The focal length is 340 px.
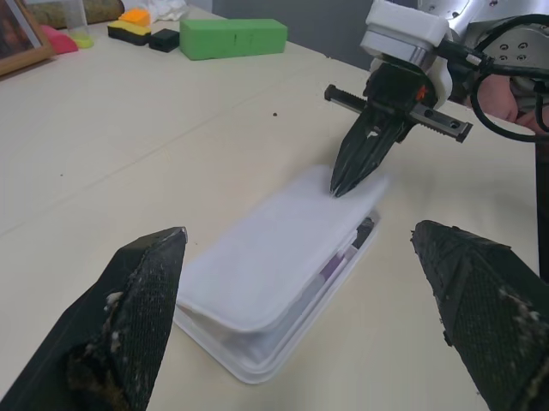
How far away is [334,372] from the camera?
21.8 centimetres

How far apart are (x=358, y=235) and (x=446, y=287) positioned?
21.9 centimetres

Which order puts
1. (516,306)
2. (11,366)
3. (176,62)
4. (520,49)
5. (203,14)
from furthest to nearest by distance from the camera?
(203,14)
(176,62)
(520,49)
(11,366)
(516,306)

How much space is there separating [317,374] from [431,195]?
0.234 meters

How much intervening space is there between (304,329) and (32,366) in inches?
7.90

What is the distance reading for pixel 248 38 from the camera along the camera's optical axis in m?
0.598

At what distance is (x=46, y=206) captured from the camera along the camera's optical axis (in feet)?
0.926

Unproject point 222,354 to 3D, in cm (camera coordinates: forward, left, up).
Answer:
(21.5, 3.4, -9.4)

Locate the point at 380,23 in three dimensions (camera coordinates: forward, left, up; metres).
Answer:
(0.216, -0.068, 0.119)

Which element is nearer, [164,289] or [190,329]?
[164,289]

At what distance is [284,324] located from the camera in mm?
236

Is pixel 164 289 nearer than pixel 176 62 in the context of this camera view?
Yes

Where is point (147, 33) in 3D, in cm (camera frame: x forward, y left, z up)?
(57.6, 21.9, 29.8)

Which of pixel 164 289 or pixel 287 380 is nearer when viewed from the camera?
pixel 164 289

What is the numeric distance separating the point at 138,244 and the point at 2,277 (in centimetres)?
22.2

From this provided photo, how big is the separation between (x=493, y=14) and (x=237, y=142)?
0.839 ft

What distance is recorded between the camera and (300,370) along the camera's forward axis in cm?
21.6

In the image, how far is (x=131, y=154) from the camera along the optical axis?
1.141 ft

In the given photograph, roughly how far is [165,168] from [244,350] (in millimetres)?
199

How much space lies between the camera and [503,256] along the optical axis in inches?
2.79

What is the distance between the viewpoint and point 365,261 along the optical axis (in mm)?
286

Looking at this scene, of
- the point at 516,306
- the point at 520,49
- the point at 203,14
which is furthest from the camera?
the point at 203,14

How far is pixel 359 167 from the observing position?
0.286m
